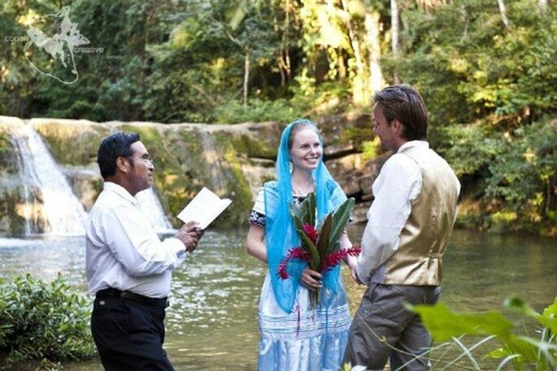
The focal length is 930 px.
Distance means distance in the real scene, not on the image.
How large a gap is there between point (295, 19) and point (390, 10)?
3270mm

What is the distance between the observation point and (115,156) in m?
3.88

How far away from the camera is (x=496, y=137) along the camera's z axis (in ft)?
62.6

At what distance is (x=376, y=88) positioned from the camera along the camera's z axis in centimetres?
2527

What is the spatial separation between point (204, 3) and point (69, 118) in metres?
6.37

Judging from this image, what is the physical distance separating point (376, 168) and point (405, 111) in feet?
57.5

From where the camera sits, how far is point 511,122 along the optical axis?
20.2 metres

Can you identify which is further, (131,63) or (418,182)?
(131,63)

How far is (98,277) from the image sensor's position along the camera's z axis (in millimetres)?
3809

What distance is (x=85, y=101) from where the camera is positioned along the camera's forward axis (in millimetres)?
30875

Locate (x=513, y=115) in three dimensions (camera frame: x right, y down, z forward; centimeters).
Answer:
(507, -150, 1995)

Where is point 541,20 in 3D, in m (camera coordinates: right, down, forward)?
(5.43, -3.41, 19.14)

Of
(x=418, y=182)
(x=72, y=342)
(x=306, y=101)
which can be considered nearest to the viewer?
(x=418, y=182)

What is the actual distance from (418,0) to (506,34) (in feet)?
20.7

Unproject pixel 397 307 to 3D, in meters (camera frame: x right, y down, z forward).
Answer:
(0.48, 0.49, 3.72)

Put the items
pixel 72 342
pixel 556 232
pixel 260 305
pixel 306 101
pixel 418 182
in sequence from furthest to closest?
pixel 306 101 > pixel 556 232 > pixel 72 342 > pixel 260 305 > pixel 418 182

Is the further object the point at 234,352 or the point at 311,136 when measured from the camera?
the point at 234,352

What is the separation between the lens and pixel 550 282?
11.2m

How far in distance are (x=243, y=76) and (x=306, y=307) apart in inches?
1008

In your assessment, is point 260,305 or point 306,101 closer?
point 260,305

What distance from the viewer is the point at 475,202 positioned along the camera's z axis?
20.8 meters

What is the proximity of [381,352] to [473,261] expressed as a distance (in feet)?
33.0

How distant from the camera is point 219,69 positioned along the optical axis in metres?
29.2
